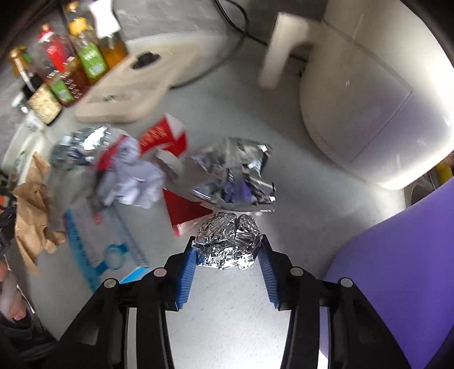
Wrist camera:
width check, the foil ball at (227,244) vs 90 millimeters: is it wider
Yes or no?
no

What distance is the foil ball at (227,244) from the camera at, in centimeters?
Its depth is about 10.6 centimeters.

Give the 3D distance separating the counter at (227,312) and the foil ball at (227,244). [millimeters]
About 73 millimeters, straight-line.

